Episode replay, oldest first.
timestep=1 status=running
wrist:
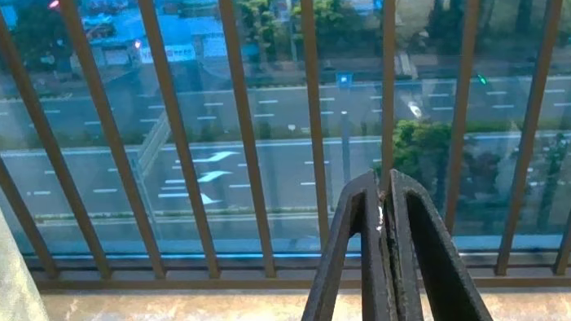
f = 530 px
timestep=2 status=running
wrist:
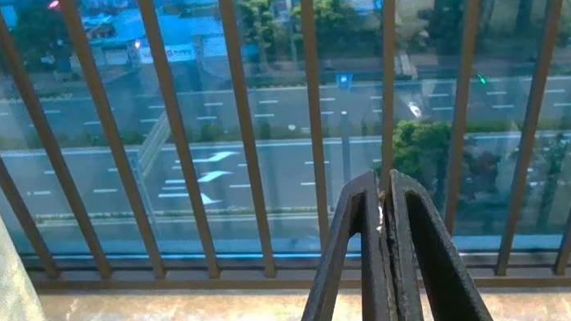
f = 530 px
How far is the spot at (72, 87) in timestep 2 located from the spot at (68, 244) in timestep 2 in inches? 17.2
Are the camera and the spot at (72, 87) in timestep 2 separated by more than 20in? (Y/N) Y.
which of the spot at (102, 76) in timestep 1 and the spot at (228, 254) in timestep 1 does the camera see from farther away spot at (228, 254) in timestep 1
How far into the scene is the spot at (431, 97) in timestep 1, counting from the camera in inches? 36.4
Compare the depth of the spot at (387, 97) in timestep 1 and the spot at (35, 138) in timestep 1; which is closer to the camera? spot at (387, 97) in timestep 1
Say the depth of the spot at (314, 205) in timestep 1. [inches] 43.4
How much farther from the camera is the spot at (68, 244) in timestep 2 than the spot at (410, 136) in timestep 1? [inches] 10.9
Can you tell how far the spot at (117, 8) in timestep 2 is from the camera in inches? 35.0
